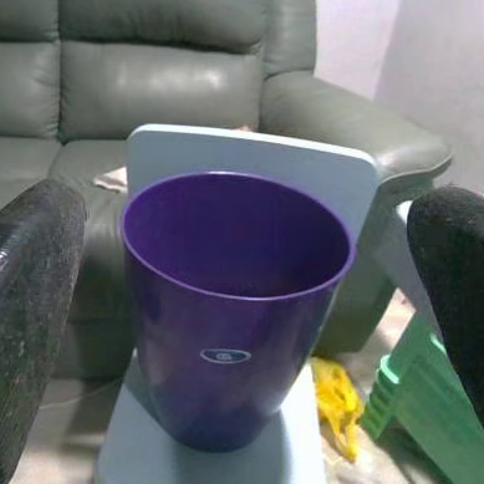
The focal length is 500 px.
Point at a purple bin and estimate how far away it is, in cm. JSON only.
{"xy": [220, 362], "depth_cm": 55.3}
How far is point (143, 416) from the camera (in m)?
0.73
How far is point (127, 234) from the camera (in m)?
0.61
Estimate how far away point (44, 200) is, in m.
0.09
